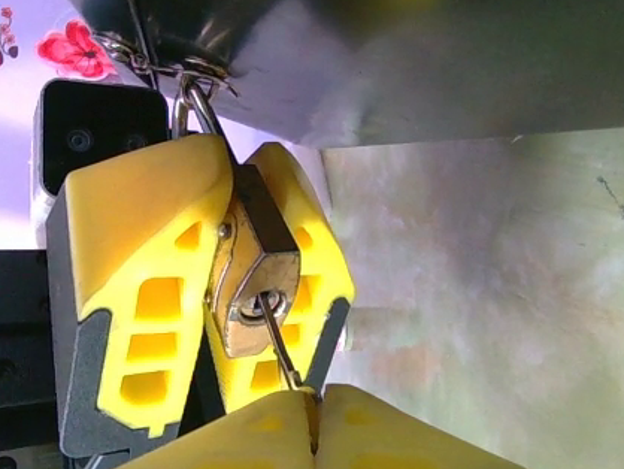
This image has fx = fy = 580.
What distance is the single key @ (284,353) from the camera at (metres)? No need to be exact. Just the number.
0.12

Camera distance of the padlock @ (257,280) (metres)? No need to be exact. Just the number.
0.10

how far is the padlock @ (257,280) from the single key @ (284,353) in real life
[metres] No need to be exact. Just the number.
0.02

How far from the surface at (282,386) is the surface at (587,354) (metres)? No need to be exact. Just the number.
0.09

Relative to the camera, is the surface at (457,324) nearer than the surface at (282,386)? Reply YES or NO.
NO

